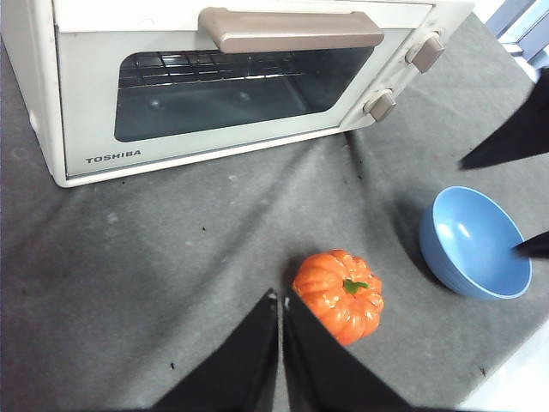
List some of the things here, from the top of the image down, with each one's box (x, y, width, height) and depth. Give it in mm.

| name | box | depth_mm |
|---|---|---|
| white toaster oven | [2, 0, 471, 187] | 249 |
| blue bowl | [419, 186, 113, 114] | 503 |
| orange pumpkin | [293, 250, 90, 95] | 334 |

